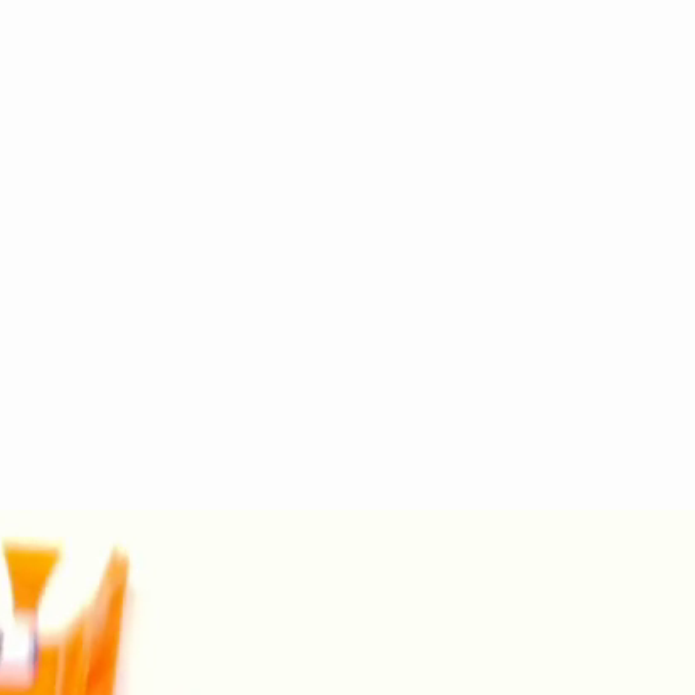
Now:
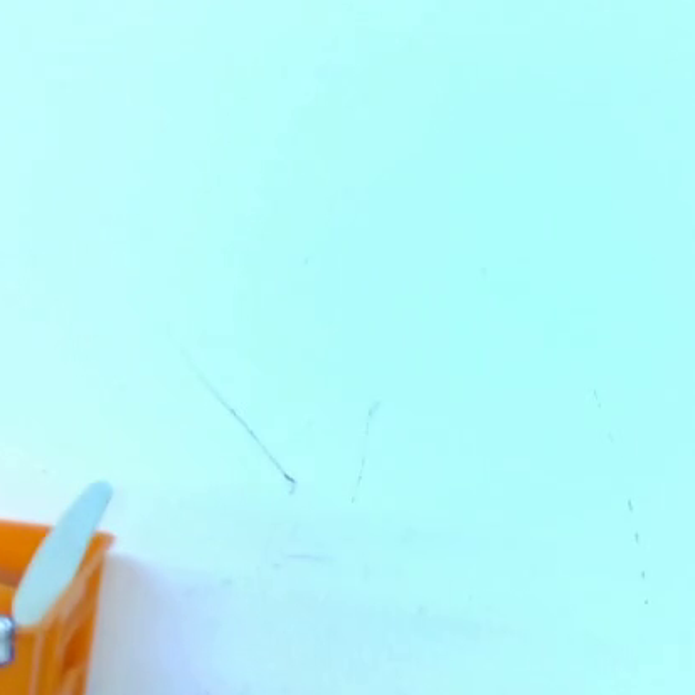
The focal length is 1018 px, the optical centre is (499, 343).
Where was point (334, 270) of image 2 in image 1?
[344, 281]
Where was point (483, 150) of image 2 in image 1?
[489, 154]
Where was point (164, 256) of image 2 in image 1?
[174, 275]
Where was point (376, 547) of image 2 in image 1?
[399, 560]
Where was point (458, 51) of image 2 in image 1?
[459, 57]
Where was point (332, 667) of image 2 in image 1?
[360, 686]
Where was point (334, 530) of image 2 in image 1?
[356, 545]
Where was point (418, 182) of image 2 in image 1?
[425, 189]
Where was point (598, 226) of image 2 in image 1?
[607, 224]
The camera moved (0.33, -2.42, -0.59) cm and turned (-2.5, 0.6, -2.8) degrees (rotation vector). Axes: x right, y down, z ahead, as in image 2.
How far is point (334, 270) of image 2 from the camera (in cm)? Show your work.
In image 1: (344, 281)
Lens distortion: small
Corrected for the turn = (344, 281) rotated by (2.5, -0.6, 2.8) degrees = (337, 228)
Shift in y = 228 − 270 = -42 px
Pixels from centre = 228 − 343 = -115 px
Depth = (focal length × move down − pixels from centre × move ahead) / shift = (1018 × (-2.42) − (-115) × (-0.59)) / (-42) = (-2463.56 − 67.85) / (-42) = -2531.41 / (-42) = 60.3 cm
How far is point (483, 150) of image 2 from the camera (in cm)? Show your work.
In image 1: (489, 154)
Lens distortion: small
Corrected for the turn = (489, 154) rotated by (2.5, -0.6, 2.8) degrees = (489, 107)
Shift in y = 107 − 150 = -43 px
Pixels from centre = 107 − 343 = -236 px
Depth = (focal length × move down − pixels from centre × move ahead) / shift = (1018 × (-2.42) − (-236) × (-0.59)) / (-43) = (-2463.56 − 139.24) / (-43) = -2602.8 / (-43) = 60.5 cm
